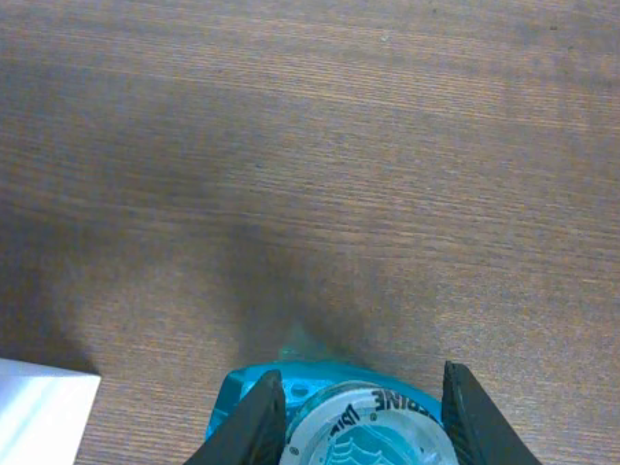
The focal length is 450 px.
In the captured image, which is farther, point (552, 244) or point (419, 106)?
point (419, 106)

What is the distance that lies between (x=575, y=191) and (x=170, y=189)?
0.859 feet

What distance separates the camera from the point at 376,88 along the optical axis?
306 mm

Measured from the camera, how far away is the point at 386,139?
293 mm

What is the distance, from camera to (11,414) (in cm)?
17.3

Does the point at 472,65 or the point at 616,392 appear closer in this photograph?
the point at 616,392

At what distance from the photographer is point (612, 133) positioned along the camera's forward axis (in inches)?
11.68

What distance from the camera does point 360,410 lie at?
85 mm

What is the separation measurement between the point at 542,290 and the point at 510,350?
4.3 cm

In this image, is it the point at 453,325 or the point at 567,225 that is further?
the point at 567,225

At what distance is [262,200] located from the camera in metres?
0.279

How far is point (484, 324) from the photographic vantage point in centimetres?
25.4

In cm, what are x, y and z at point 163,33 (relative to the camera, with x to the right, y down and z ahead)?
(-10.2, -14.0, 31.9)

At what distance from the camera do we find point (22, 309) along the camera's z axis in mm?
257

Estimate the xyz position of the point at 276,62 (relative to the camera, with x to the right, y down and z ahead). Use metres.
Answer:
(-0.023, -0.119, 0.312)

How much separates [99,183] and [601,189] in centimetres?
32.4

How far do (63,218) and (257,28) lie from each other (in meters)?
0.182

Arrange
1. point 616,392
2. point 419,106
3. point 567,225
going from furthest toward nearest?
point 419,106 > point 567,225 > point 616,392

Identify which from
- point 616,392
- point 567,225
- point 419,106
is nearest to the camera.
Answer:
point 616,392

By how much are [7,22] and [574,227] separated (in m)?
0.406

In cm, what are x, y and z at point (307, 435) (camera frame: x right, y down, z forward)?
(0.0, 3.8, 8.4)

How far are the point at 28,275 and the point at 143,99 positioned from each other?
128 millimetres

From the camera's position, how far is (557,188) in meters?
0.283
